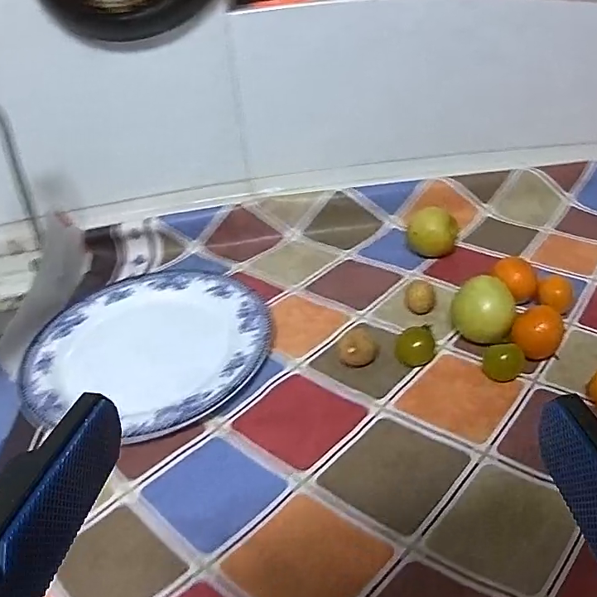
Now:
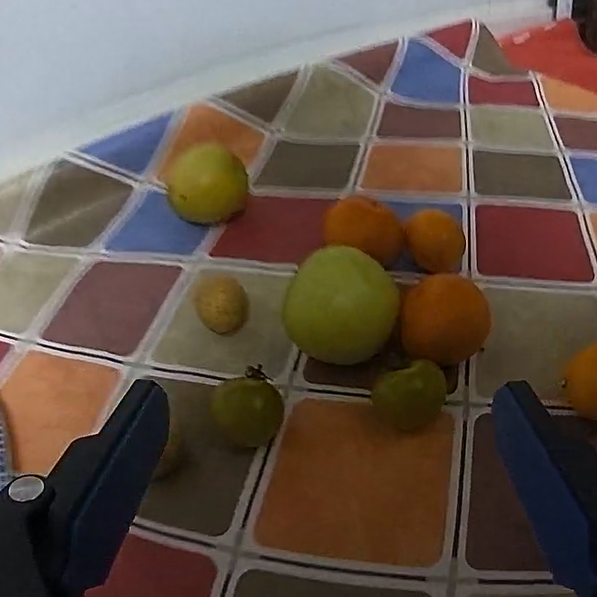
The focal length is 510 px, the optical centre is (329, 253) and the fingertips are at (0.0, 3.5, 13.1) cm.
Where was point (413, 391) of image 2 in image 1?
[500, 359]
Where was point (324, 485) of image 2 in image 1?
[441, 393]
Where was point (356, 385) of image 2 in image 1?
[478, 354]
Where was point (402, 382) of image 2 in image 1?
[496, 353]
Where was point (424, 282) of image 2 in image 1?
[532, 308]
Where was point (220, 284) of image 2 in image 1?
[423, 288]
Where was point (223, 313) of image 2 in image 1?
[419, 300]
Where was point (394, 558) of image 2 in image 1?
[461, 434]
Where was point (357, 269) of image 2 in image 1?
[496, 290]
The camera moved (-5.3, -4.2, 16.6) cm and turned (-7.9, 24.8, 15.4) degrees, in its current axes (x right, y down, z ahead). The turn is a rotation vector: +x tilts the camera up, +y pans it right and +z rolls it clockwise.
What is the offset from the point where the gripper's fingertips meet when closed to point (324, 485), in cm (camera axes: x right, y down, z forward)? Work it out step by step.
Match in image 1: (441, 393)
Lens distortion: large, but it has little effect on this depth
Without the rotation = (441, 393) rotated by (7.9, -24.8, -15.4) degrees = (242, 314)
Shift in y = 314 - 485 = -171 px
Pixels from centre = 314 - 253 = 61 px
Depth = (focal length * move down - pixels from centre * move ahead) / shift = (510 * (-4.2) - 61 * 16.6) / (-171) = (-2142 - 1012.6) / (-171) = -3154.6 / (-171) = 18.4 cm
Right of the camera ~ -0.2 cm
Down from the camera ~ 9.0 cm
Offset = (right, down, depth) - fingertips = (-0.2, 9.0, 18.4) - (0.0, 3.5, 13.1) = (-0.2, 5.5, 5.3) cm
Between the fingers? no
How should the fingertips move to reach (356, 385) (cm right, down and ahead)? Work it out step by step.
Match in image 1: (478, 354)
Lens distortion: small
Without the rotation = (478, 354) rotated by (7.9, -24.8, -15.4) degrees = (265, 268)
Shift in y = 268 - 385 = -117 px
Pixels from centre = 268 - 253 = 15 px
Depth = (focal length * move down - pixels from centre * move ahead) / shift = (510 * (-4.2) - 15 * 16.6) / (-117) = (-2142 - 249) / (-117) = -2391 / (-117) = 20.4 cm
Right of the camera = (x - centre x) * depth / focal length = (356 - 329) * 20.4 / 510 = 1.1 cm
Down from the camera = (y - centre y) * depth / focal length = (385 - 253) * 20.4 / 510 = 5.3 cm
Offset = (right, down, depth) - fingertips = (1.1, 5.3, 20.4) - (0.0, 3.5, 13.1) = (1.1, 1.8, 7.3) cm
Between the fingers? no
